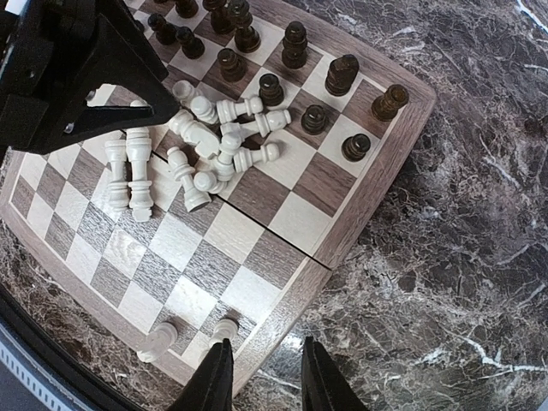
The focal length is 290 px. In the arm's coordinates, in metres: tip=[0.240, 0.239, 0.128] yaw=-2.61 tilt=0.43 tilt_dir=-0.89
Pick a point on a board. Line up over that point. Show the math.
Board: pixel (248, 259)
Spot straight below the gripper: (276, 284)
Gap right in the image ≈ -0.018 m
Gap up in the image ≈ 0.016 m
Image right, in the arm's axes = (cos(yaw), sin(yaw)) = (cos(-2.61), sin(-2.61)) = (-0.862, -0.507)
Image up, in the arm's axes = (-sin(yaw), cos(yaw)) = (0.507, -0.862)
Move = gap right * image right + gap up * image up = -0.018 * (-0.862, -0.507) + 0.016 * (0.507, -0.862) = (0.024, -0.005) m
New position = tip + move = (0.240, 0.239) + (0.024, -0.005) = (0.264, 0.234) m
Length of the move = sqrt(0.024^2 + (-0.005)^2) = 0.025 m
Already lined up (within 0.02 m)? 0.025 >= 0.02, so no
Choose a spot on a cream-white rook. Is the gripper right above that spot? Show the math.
Cream-white rook: pixel (229, 110)
Spot straight below the gripper: (276, 284)
Gap right in the image ≈ -0.028 m
Gap up in the image ≈ 0.108 m
Image right, in the arm's axes = (cos(yaw), sin(yaw)) = (cos(-2.61), sin(-2.61)) = (-0.862, -0.507)
Image up, in the arm's axes = (-sin(yaw), cos(yaw)) = (0.507, -0.862)
Move = gap right * image right + gap up * image up = -0.028 * (-0.862, -0.507) + 0.108 * (0.507, -0.862) = (0.079, -0.079) m
New position = tip + move = (0.240, 0.239) + (0.079, -0.079) = (0.319, 0.160) m
Length of the move = sqrt(0.079^2 + (-0.079)^2) = 0.112 m
Lined up (within 0.02 m)? 0.112 >= 0.02, so no
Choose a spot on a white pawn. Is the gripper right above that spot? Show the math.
White pawn: pixel (197, 199)
Spot straight below the gripper: (276, 284)
Gap right in the image ≈ -0.047 m
Gap up in the image ≈ 0.054 m
Image right, in the arm's axes = (cos(yaw), sin(yaw)) = (cos(-2.61), sin(-2.61)) = (-0.862, -0.507)
Image up, in the arm's axes = (-sin(yaw), cos(yaw)) = (0.507, -0.862)
Move = gap right * image right + gap up * image up = -0.047 * (-0.862, -0.507) + 0.054 * (0.507, -0.862) = (0.068, -0.023) m
New position = tip + move = (0.240, 0.239) + (0.068, -0.023) = (0.308, 0.216) m
Length of the move = sqrt(0.068^2 + (-0.023)^2) = 0.072 m
Lined up (within 0.02 m)? 0.072 >= 0.02, so no
